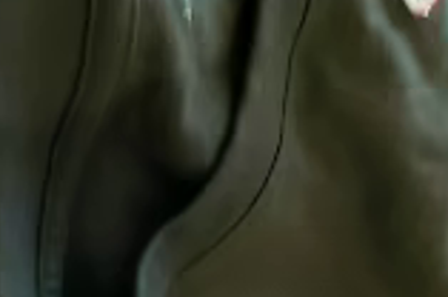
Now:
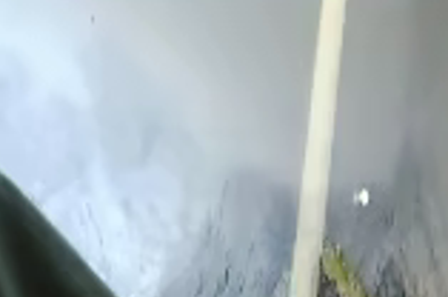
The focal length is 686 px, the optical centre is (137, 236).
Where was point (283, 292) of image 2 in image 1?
out of view
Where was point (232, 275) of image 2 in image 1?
out of view
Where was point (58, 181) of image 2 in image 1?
out of view
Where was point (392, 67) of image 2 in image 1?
out of view
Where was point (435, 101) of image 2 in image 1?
out of view
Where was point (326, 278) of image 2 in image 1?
out of view
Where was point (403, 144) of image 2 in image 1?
out of view
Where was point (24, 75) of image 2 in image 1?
out of view
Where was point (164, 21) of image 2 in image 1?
out of view
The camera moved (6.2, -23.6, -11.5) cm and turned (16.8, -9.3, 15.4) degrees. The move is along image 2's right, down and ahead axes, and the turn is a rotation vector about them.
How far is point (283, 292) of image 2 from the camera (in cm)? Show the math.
Match in image 1: out of view, so can't triangulate
Estimated depth ≈ 45.1 cm
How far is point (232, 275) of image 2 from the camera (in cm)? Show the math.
Match in image 1: out of view, so can't triangulate
Estimated depth ≈ 43.1 cm
